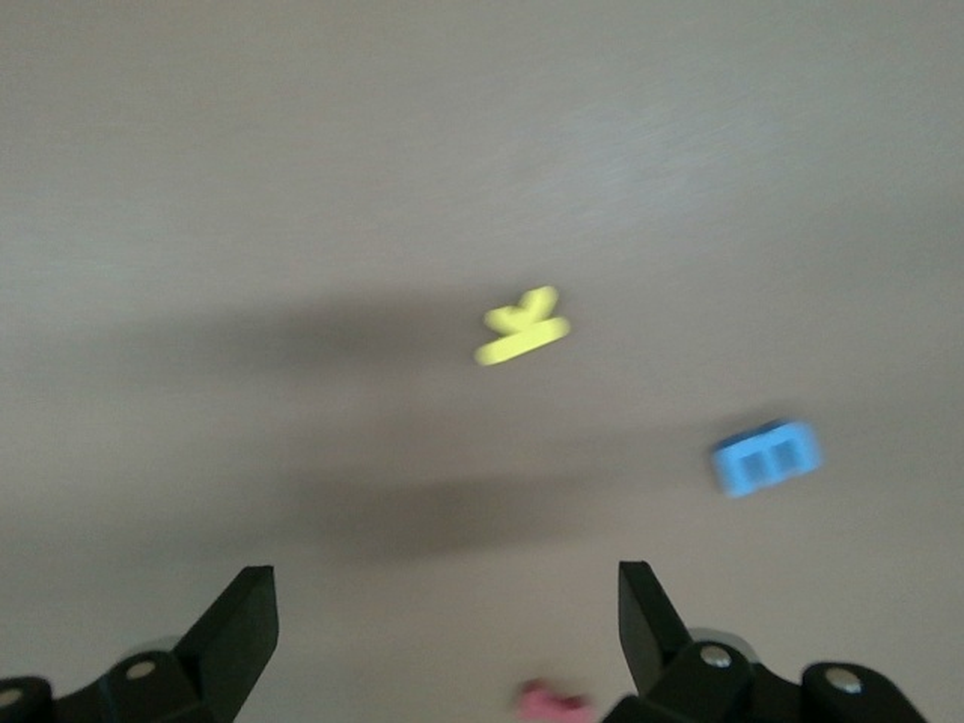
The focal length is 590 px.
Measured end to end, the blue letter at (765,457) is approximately 4.5 centimetres.
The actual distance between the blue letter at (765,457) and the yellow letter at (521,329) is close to 11.7 centimetres.
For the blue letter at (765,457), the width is 2.5 centimetres.
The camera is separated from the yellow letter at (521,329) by 23.5 centimetres.
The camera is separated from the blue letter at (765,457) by 24.4 centimetres.
